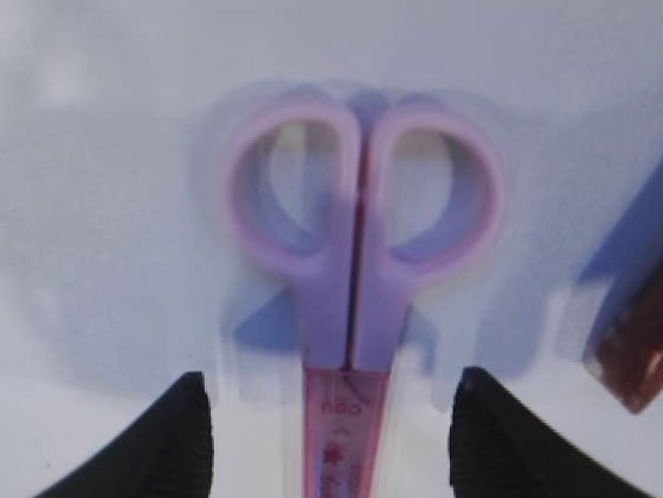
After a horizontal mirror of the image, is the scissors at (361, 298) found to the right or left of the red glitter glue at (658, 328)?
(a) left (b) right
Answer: b
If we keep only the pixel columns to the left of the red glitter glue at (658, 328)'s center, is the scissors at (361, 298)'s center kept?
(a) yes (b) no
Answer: a
